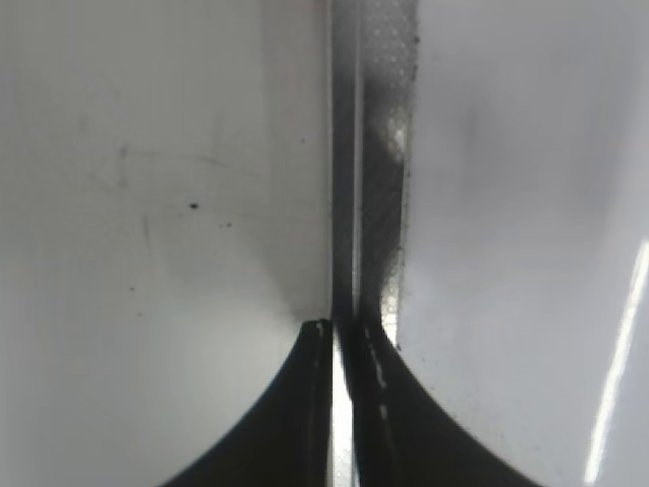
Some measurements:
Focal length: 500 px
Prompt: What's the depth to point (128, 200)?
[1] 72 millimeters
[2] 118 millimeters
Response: [2] 118 millimeters

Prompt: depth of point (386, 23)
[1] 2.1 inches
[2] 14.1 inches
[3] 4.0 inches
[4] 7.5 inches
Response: [3] 4.0 inches

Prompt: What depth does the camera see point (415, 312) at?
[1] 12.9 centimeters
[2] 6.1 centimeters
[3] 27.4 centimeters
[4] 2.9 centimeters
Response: [1] 12.9 centimeters

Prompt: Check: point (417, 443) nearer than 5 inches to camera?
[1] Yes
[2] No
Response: [1] Yes

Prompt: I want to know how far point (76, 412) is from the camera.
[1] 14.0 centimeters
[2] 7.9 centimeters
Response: [1] 14.0 centimeters

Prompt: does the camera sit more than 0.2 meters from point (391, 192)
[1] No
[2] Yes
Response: [1] No

